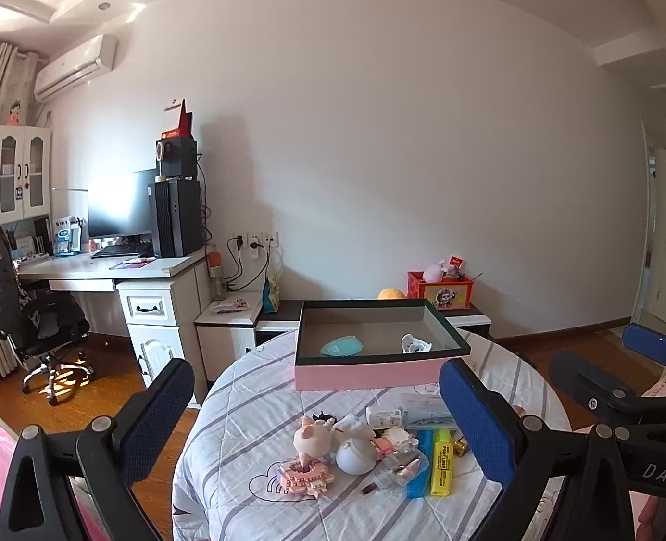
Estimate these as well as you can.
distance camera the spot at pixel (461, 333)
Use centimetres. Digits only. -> 60.3
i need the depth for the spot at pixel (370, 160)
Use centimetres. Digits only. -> 153.9
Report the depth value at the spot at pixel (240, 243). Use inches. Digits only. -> 62.6
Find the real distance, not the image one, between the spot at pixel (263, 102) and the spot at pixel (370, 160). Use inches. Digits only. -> 27.0
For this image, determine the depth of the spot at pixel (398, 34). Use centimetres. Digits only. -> 136.2
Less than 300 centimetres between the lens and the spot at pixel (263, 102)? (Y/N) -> Y.
